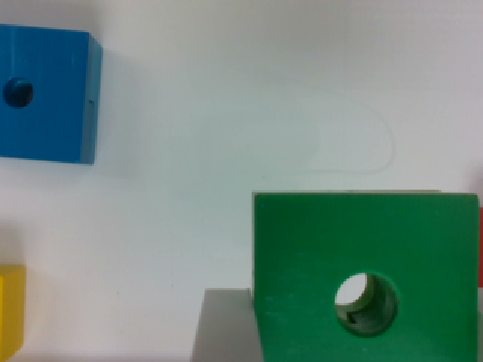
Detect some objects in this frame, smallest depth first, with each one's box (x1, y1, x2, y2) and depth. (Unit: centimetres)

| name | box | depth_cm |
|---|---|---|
| blue block | [0, 24, 103, 164] | 23.8 |
| yellow block | [0, 265, 26, 362] | 25.3 |

